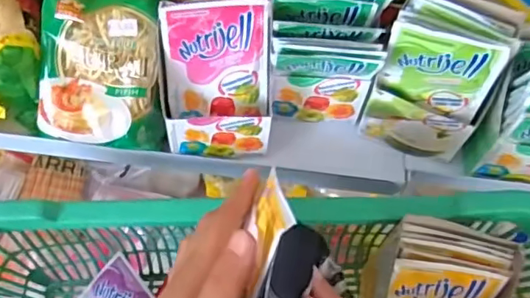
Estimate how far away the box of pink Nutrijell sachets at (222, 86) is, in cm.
40.8
